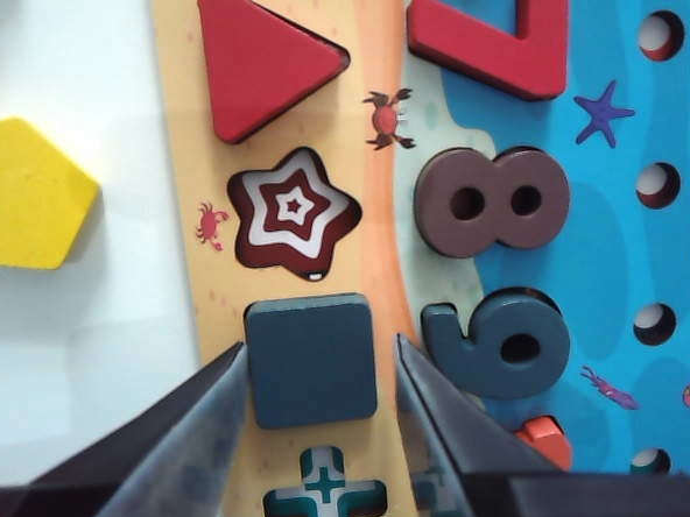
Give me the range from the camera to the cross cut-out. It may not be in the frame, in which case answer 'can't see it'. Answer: Approx. 15.2 cm.
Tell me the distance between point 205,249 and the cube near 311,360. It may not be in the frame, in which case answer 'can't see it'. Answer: Approx. 4.0 cm.
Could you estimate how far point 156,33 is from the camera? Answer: Approx. 13.1 cm.
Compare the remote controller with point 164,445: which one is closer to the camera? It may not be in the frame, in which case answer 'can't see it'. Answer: can't see it
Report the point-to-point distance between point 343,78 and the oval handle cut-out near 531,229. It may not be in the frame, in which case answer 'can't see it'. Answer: can't see it
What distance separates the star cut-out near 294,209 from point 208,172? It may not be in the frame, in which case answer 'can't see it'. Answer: Approx. 2.4 cm.
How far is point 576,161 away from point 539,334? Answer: Approx. 4.7 cm.
